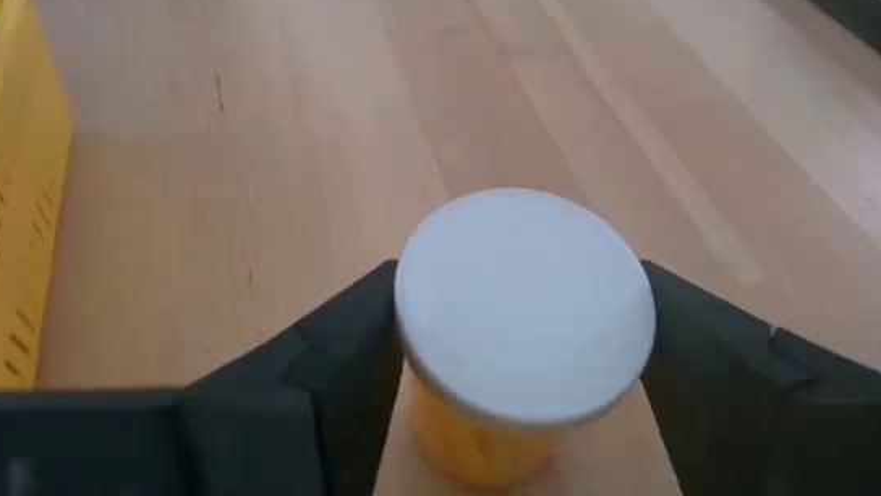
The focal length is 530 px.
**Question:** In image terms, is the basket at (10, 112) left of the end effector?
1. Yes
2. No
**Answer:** 1

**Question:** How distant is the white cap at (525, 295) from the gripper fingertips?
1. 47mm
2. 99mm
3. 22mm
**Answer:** 3

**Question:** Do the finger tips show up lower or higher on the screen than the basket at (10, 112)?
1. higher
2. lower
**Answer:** 2

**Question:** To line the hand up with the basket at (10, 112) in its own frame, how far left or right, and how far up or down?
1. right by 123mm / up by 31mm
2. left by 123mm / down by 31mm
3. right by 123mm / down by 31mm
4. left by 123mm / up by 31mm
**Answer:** 4

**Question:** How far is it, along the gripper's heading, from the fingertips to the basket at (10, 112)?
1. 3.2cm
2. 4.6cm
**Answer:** 1

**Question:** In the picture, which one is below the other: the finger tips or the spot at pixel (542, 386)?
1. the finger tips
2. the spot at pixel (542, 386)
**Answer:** 2

